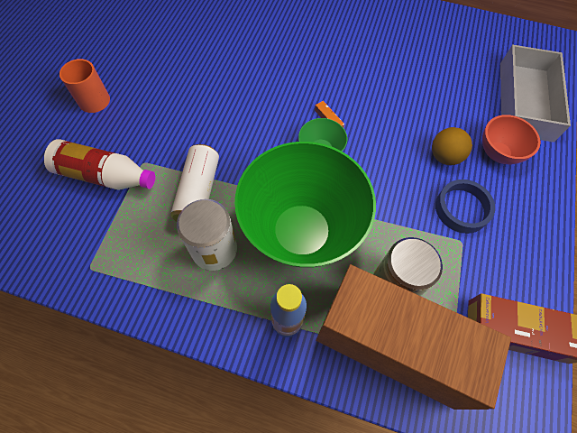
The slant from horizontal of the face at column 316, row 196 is 58 deg.
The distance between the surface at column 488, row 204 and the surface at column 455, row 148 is 110 millimeters.
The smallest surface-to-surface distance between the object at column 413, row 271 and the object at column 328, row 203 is 35 millimeters.
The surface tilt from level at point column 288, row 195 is 58 deg.
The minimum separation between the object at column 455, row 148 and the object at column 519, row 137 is 24 millimeters.
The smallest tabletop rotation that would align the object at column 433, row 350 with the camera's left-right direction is 26 deg.
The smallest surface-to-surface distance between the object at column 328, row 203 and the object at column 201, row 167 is 82 millimeters.
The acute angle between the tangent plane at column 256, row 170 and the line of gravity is 18 deg.
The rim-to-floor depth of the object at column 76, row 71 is 69 millimeters.
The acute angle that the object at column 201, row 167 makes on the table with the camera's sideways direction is 83 deg.
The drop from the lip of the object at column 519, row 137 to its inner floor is 46 millimeters.
